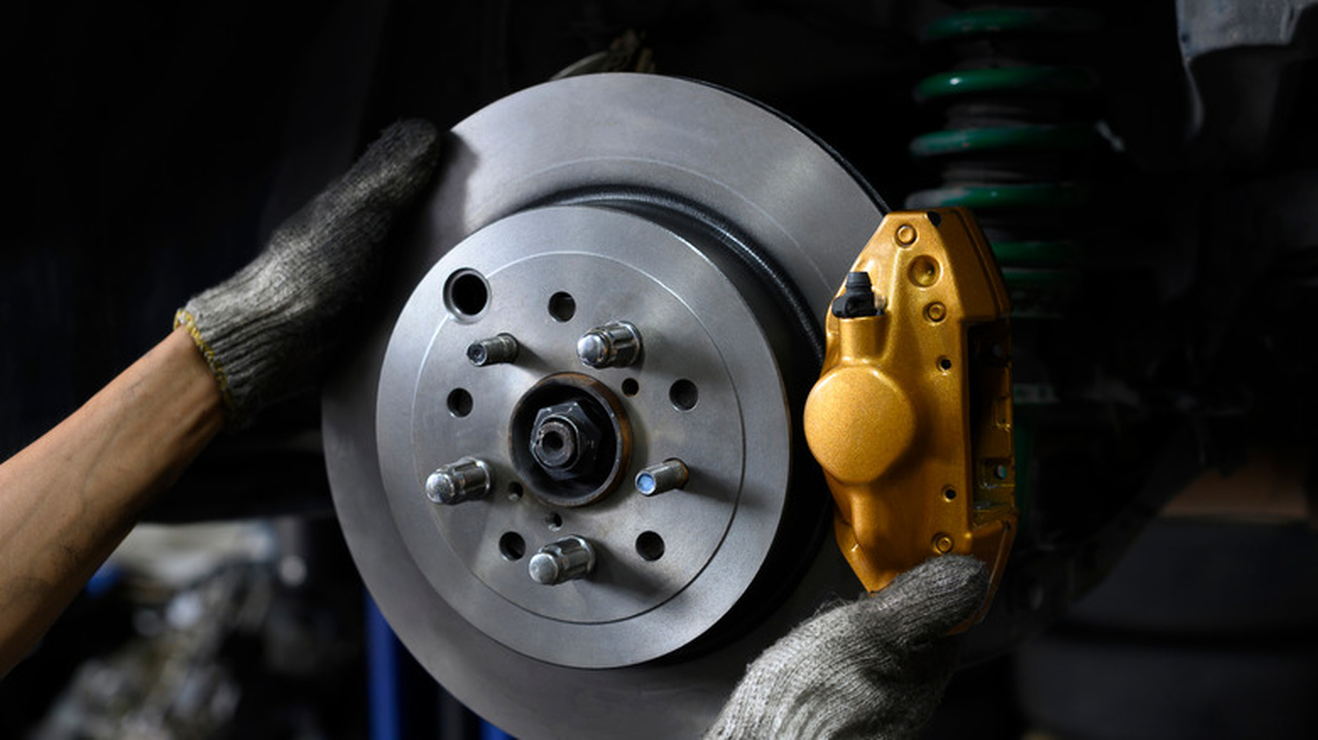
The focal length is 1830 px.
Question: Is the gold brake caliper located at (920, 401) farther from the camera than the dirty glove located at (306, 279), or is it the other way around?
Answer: the dirty glove

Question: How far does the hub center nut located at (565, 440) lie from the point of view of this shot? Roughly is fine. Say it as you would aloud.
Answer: eighty-seven centimetres

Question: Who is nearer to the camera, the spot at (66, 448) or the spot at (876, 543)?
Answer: the spot at (876, 543)

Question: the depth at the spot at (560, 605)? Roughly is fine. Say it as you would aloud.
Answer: ninety-one centimetres

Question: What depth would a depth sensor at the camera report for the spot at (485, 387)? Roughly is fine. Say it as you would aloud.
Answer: ninety-two centimetres

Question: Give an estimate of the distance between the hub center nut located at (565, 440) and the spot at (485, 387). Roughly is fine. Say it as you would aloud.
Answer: seven centimetres

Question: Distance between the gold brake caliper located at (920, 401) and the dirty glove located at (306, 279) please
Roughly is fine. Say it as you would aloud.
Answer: thirty-five centimetres

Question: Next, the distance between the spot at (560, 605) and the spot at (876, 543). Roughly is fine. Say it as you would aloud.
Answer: seventeen centimetres

